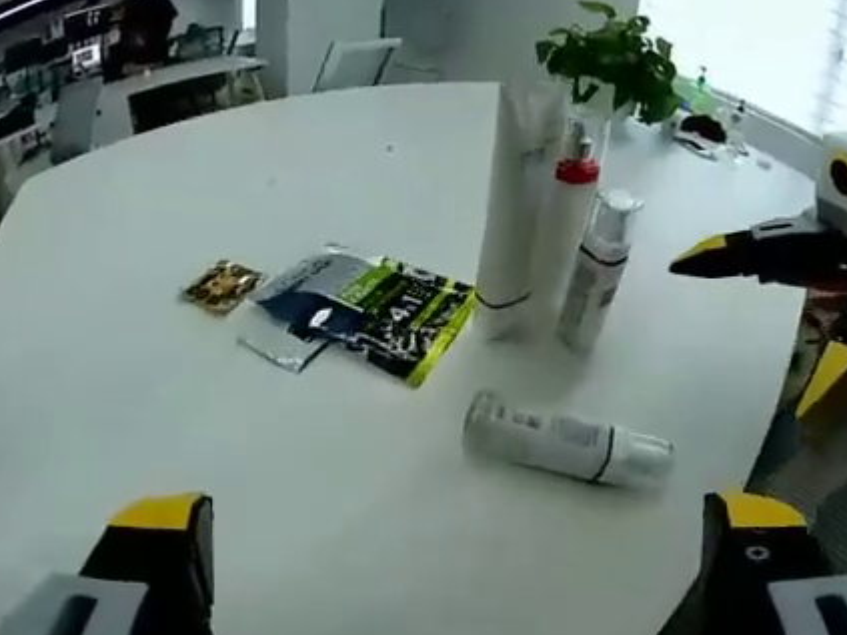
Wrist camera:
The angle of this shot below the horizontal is 40 degrees.
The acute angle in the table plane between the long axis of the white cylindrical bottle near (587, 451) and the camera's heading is 72 degrees.
